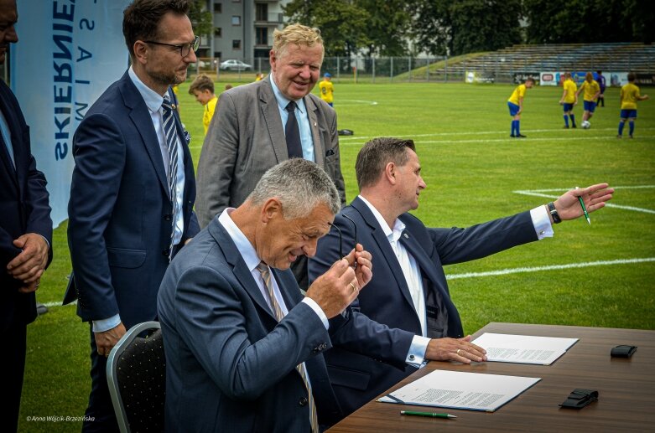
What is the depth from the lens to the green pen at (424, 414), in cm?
317.0
